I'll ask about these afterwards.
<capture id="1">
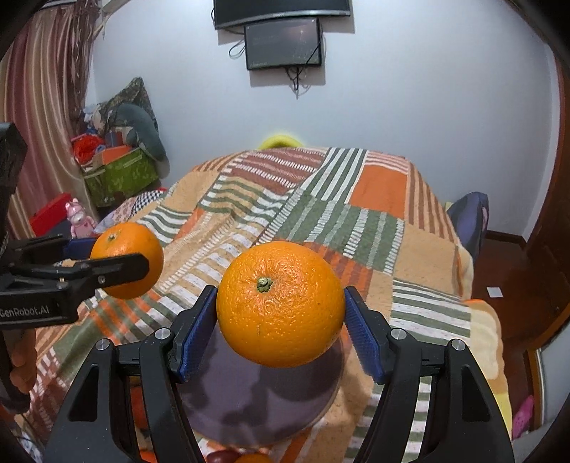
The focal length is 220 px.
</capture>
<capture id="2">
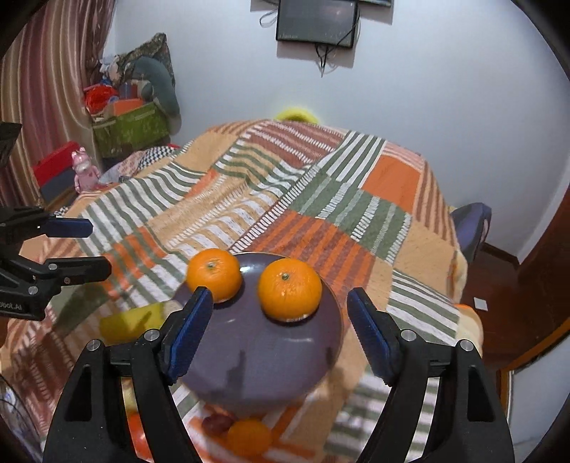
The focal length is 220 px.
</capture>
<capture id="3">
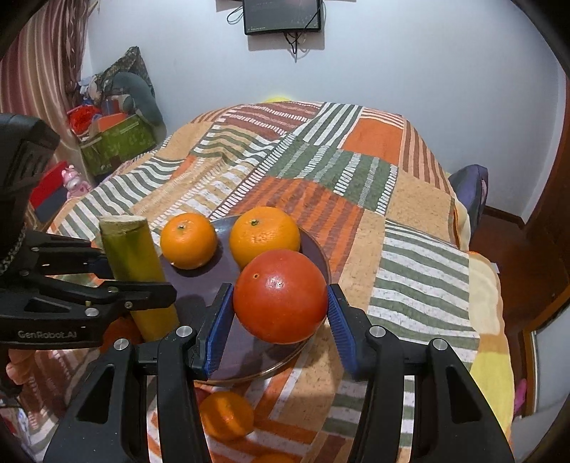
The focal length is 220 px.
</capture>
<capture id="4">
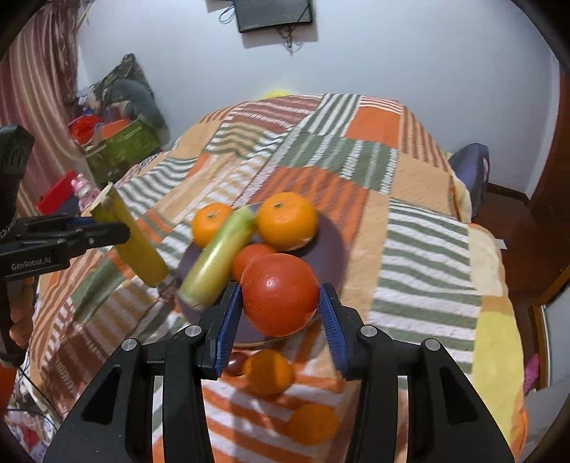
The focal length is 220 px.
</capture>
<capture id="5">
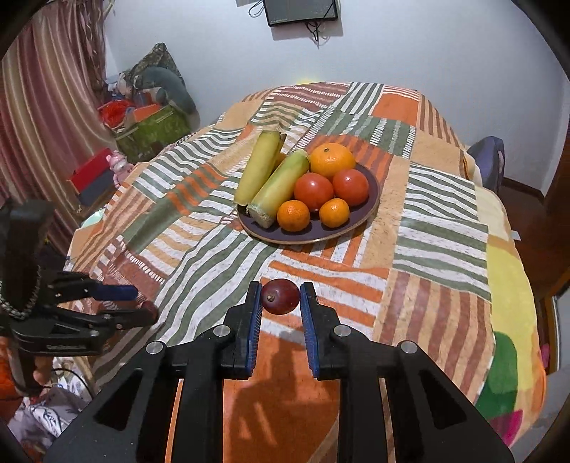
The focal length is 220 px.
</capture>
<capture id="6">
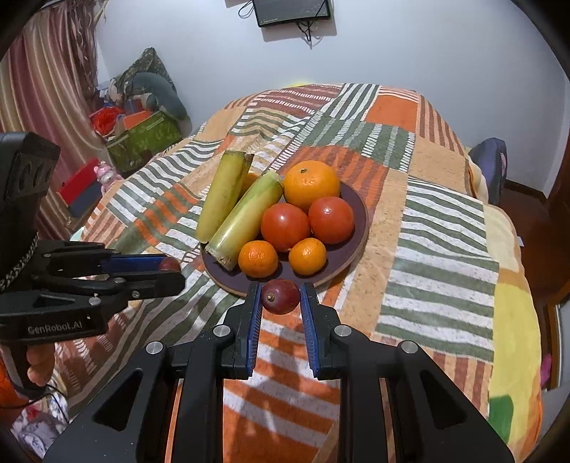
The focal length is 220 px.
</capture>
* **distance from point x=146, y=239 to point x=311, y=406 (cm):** 30.2
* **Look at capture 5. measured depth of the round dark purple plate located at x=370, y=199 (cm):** 24.9
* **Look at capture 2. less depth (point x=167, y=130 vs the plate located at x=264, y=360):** plate located at x=264, y=360
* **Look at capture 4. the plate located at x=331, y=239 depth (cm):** 23.0
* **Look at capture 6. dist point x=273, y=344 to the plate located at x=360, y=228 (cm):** 13.5
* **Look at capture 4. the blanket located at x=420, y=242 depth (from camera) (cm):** 22.3
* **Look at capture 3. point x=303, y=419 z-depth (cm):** 11.6
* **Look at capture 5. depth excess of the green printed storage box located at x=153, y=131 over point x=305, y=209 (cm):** 96.5
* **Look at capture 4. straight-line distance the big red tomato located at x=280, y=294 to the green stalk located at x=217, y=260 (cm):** 11.5
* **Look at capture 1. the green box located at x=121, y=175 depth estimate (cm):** 111.6
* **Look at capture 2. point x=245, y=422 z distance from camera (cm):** 13.1
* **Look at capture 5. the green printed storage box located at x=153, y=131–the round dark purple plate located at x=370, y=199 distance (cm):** 151.1
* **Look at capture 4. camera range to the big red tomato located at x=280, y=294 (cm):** 10.0
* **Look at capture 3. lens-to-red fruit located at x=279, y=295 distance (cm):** 9.2
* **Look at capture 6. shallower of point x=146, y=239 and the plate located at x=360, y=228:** plate located at x=360, y=228
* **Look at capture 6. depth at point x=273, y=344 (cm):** 15.6
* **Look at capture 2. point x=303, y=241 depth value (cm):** 31.1
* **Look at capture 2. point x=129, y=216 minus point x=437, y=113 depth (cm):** -48.1
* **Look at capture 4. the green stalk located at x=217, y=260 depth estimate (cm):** 20.0
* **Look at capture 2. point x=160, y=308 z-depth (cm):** 18.1
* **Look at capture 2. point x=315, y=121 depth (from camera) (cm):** 109.2
